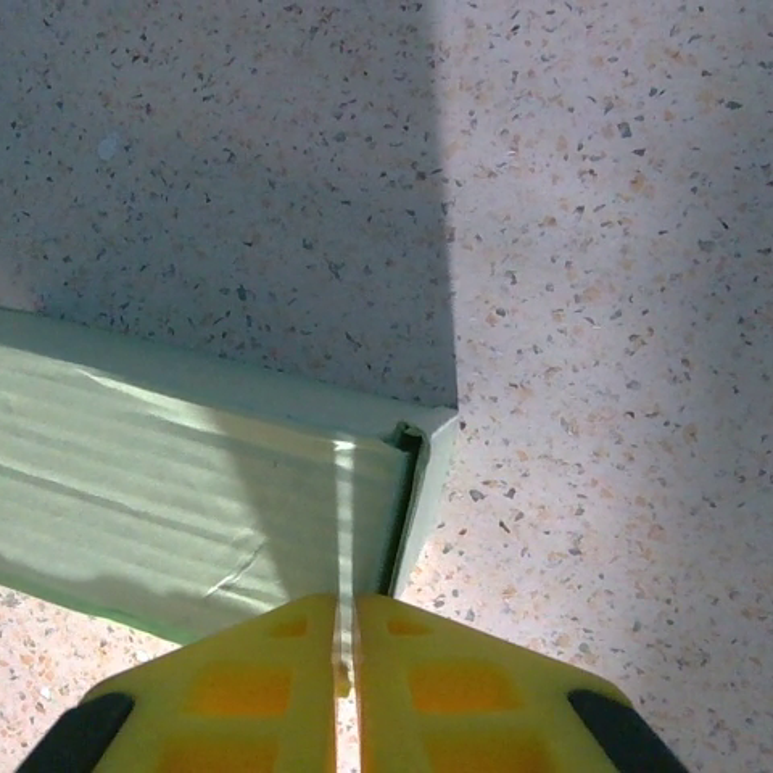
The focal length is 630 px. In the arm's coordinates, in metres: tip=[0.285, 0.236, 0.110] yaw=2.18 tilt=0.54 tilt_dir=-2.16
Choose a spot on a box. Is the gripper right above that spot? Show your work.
Box: at (108, 466)
Going straight down, the gripper lands at: (417, 519)
Error right in the picture ≈ -0.034 m
Error up in the picture ≈ 0.024 m
Picture right, in the arm's axes = (cos(yaw), sin(yaw)) = (cos(2.18), sin(2.18)) = (-0.572, 0.820)
Picture up, in the arm's axes = (-sin(yaw), cos(yaw)) = (-0.820, -0.572)
Move = error right × picture right + error up × picture up = -0.034 × (-0.572, 0.820) + 0.024 × (-0.820, -0.572) = (0.000, -0.042) m
New position = tip + move = (0.285, 0.236) + (0.000, -0.042) = (0.285, 0.194) m
Distance to move = √(0.000² + (-0.042)²) = 0.042 m
Lined up (within 0.02 m)? 0.042 ≥ 0.02, so no
